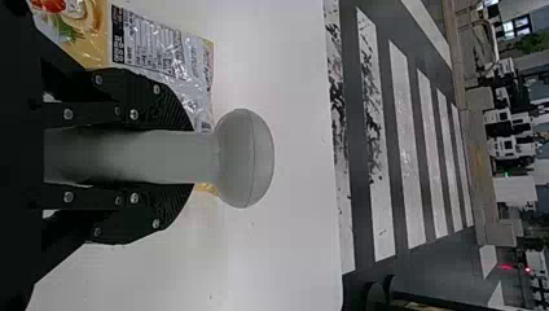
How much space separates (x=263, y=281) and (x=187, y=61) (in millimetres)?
303

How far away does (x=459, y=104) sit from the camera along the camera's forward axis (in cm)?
553.7

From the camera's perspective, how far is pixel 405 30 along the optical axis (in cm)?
364.7

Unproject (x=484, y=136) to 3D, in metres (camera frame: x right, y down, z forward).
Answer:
(4.845, -0.414, 6.560)

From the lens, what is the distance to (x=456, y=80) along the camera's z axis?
18.314 feet

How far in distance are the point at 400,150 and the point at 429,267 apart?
4.458 feet

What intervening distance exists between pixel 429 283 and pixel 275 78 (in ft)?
11.16

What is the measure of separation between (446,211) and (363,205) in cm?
242.9

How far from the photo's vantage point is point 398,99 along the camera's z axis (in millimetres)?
3077

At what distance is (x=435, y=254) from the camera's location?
10.837 feet

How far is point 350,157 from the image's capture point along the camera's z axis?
2.14 m

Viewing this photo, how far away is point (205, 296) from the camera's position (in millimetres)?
319

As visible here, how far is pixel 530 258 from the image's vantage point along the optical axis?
402.50 inches

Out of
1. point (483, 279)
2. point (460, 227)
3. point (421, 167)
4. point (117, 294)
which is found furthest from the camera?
point (483, 279)

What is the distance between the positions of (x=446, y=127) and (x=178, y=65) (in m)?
5.13

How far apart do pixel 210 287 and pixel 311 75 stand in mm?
398

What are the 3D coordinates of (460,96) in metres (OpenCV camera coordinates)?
(3.585, -1.143, 5.518)

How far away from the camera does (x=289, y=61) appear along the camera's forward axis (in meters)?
0.49

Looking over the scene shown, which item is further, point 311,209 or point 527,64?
point 527,64

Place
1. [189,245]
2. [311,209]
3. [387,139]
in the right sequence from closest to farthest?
[189,245] < [311,209] < [387,139]

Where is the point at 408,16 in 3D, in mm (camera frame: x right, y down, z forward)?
(1786, -1906, 3849)

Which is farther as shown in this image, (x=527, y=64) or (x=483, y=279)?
(x=527, y=64)

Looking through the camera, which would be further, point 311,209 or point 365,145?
point 365,145
